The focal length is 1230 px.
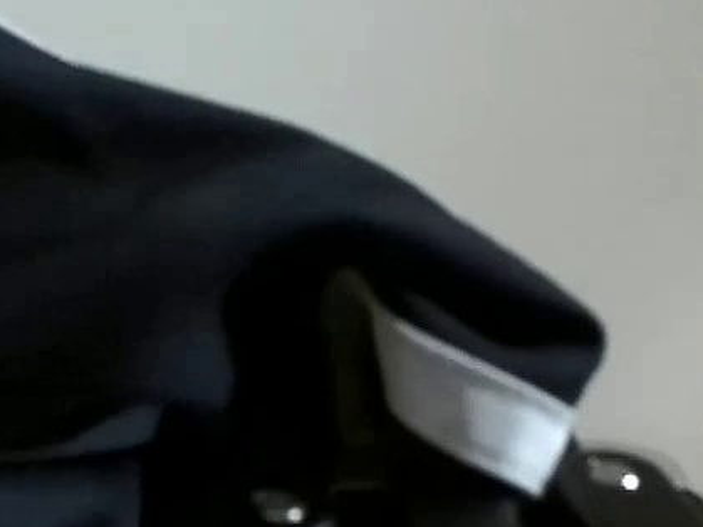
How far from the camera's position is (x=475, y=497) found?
12.5cm

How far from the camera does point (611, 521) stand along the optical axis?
122 mm

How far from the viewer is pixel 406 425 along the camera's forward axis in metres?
0.132

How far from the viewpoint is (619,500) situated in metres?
0.126
